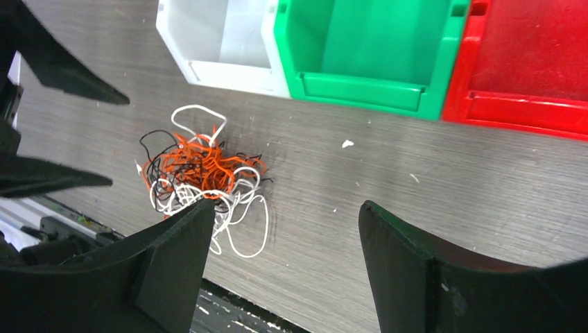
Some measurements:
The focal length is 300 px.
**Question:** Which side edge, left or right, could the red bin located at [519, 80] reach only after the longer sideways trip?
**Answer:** left

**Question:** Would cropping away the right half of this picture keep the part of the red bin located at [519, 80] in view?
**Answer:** no

